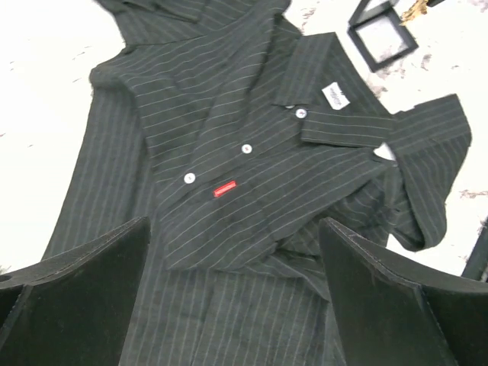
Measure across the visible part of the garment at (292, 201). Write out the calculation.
Physical span ≈ 44.6 cm
Edge pixels: (79, 155), (443, 234)
Span in pixels = √((443 - 79)² + (234 - 155)²) = 372 px
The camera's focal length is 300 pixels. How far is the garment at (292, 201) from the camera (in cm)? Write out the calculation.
Depth = focal length × physical span / span in pixels = 300 × 44.6 / 372 = 36.0 cm
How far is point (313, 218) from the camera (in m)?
0.333
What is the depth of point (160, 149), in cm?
35.8
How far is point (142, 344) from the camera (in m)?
0.338
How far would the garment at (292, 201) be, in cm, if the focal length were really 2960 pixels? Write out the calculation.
Depth = focal length × physical span / span in pixels = 2960 × 44.6 / 372 = 354.9 cm
